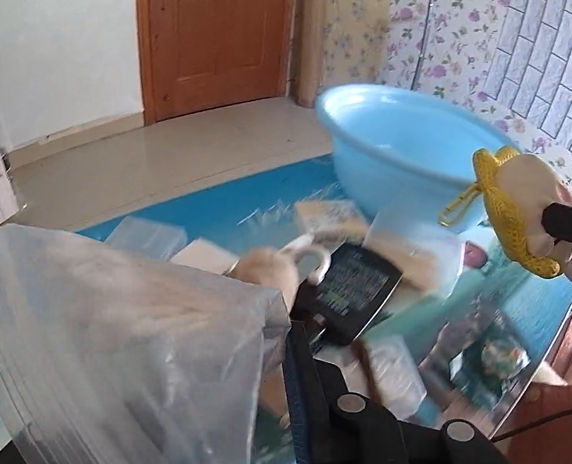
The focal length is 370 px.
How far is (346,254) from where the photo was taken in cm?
29.0

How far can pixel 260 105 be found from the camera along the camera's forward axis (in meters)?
1.982

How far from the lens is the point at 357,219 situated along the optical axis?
328mm

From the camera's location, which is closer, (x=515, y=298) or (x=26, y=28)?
(x=515, y=298)

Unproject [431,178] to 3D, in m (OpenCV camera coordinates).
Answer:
(0.118, -0.043, 0.278)

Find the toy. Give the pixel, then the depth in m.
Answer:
(527, 209), 0.184 m

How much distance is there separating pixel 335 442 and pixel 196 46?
1845mm

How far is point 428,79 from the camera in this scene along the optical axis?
4.837 feet

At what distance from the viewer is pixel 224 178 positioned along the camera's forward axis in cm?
137.5

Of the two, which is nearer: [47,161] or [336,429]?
[336,429]

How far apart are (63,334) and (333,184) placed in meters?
0.368

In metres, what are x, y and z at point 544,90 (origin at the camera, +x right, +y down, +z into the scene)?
(1.011, -0.538, 1.074)

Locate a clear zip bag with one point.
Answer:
(126, 375)

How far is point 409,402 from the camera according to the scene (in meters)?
0.193

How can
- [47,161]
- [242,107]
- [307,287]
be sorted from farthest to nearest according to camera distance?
1. [242,107]
2. [47,161]
3. [307,287]

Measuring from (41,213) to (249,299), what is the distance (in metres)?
1.306

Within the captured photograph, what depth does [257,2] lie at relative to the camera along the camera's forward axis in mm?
1634

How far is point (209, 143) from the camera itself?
1.583m

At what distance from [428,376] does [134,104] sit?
171.8cm
